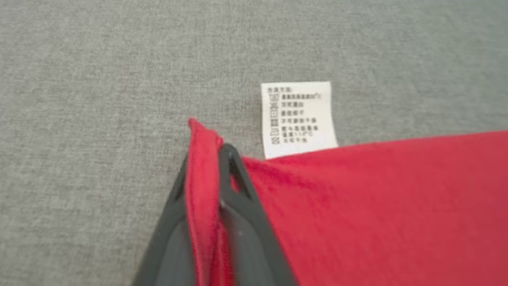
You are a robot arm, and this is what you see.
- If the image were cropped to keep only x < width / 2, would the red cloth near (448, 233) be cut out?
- Yes.
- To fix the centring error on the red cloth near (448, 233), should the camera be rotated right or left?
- Right.
